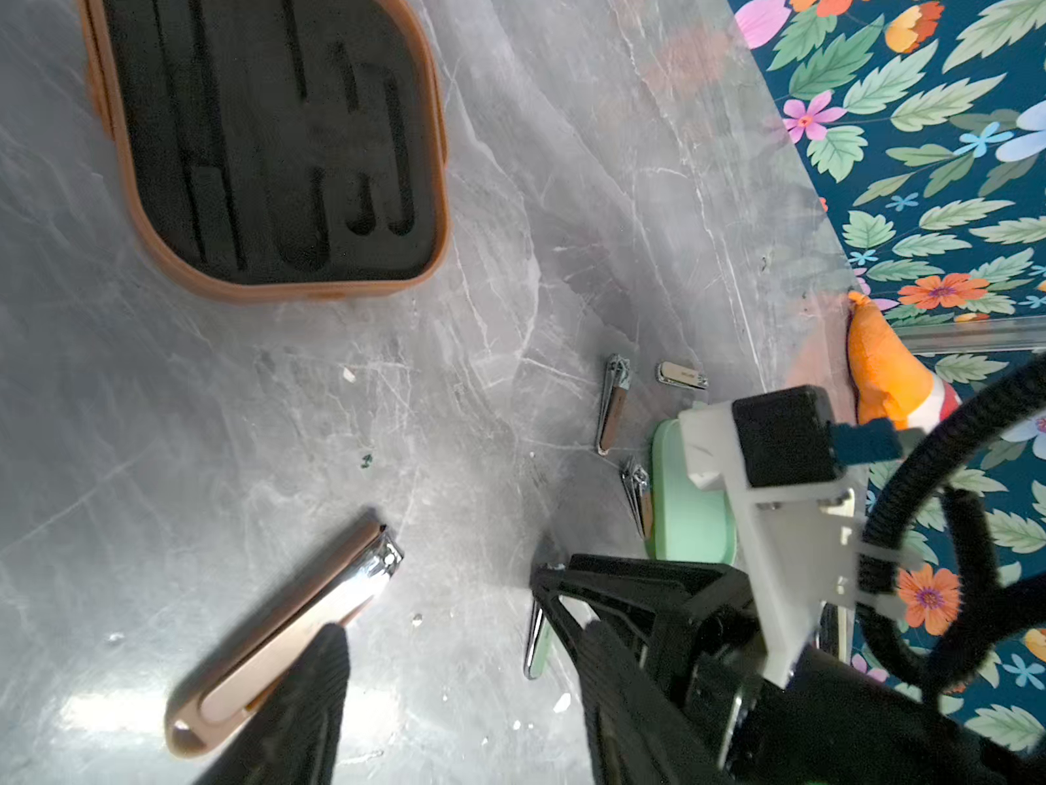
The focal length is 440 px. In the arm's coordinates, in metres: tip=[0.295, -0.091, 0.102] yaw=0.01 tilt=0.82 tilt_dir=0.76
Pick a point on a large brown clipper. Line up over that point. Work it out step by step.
Large brown clipper: pixel (285, 631)
Spot straight below the gripper: (324, 548)
Gap right in the picture ~ -0.016 m
Gap up in the picture ~ -0.021 m
Picture right, in the arm's axes = (cos(yaw), sin(yaw)) = (cos(0.01), sin(0.01)) = (1.000, 0.010)
Picture up, in the arm's axes = (-sin(yaw), cos(yaw)) = (-0.010, 1.000)
Move = gap right * picture right + gap up * picture up = -0.016 * (1.000, 0.010) + (-0.021) * (-0.010, 1.000) = (-0.016, -0.021) m
Target = tip + move = (0.295, -0.091) + (-0.016, -0.021) = (0.279, -0.112) m
Length of the move = sqrt((-0.016)**2 + (-0.021)**2) = 0.026 m
Lined up to begin with (within 0.02 m)? 0.026 >= 0.02, so no
